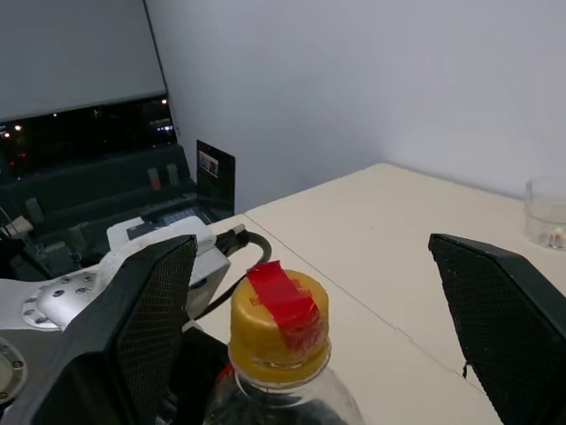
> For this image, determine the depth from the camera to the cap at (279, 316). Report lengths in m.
around 0.090 m
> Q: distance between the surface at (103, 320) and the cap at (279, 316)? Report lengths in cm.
around 4.3 cm
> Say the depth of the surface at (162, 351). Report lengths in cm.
around 7.4 cm
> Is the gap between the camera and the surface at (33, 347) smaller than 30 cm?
yes
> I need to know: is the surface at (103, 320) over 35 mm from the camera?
yes
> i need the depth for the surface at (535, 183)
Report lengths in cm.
around 48.3 cm
